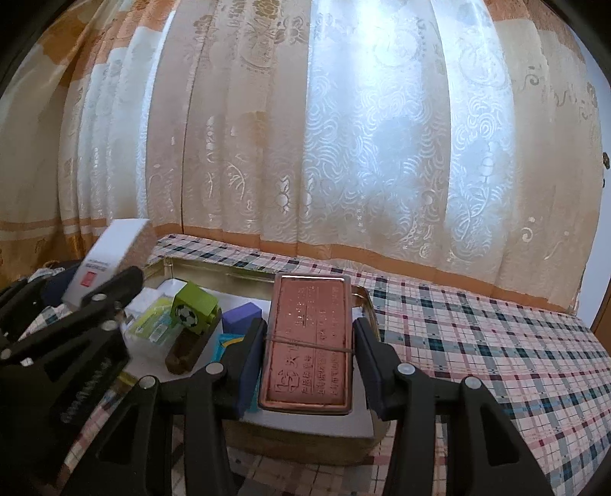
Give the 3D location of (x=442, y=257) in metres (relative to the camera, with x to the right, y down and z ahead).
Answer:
(0.259, -0.011, 0.402)

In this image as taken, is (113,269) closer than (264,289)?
Yes

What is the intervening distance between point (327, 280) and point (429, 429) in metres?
0.094

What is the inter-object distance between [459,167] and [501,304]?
291mm

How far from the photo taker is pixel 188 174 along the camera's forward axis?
18.48 inches

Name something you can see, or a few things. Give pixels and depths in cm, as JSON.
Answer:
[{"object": "copper tin", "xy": [307, 343], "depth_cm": 10.5}]

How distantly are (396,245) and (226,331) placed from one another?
1.115ft

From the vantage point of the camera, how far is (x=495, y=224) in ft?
1.089

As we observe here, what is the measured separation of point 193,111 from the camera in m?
0.405

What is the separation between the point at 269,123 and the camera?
378 millimetres

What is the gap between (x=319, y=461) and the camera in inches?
4.69

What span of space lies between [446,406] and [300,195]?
1.354ft

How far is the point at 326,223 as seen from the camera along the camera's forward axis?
44.8 cm

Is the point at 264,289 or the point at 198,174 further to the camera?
the point at 198,174

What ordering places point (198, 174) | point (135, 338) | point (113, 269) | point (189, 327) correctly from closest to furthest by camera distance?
point (113, 269) → point (135, 338) → point (189, 327) → point (198, 174)

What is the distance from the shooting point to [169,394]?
0.061m

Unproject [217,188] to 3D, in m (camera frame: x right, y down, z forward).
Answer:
(-0.201, -0.165, 0.473)

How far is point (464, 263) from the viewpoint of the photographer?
0.388m
